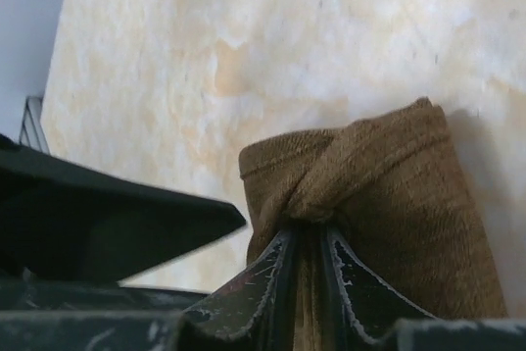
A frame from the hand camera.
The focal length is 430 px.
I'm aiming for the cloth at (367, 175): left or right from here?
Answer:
Right.
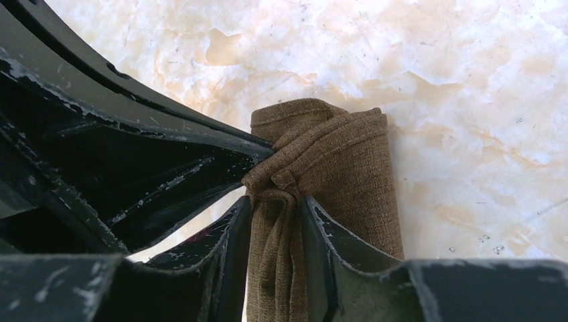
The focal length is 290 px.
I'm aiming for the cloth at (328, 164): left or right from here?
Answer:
Right.
